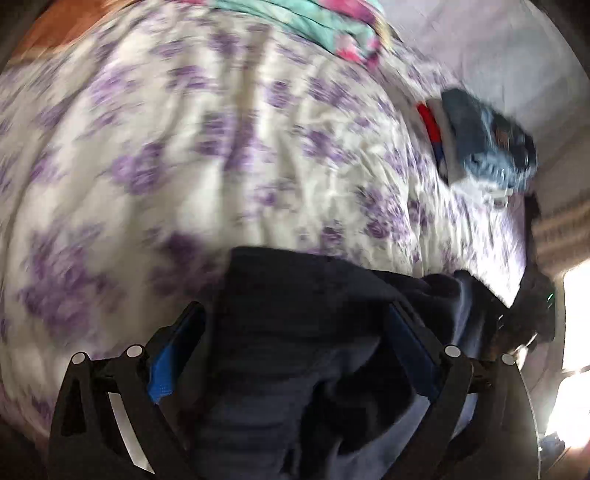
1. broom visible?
No
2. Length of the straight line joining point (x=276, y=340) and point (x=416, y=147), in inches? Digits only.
13.6
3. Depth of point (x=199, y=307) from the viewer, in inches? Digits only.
3.8
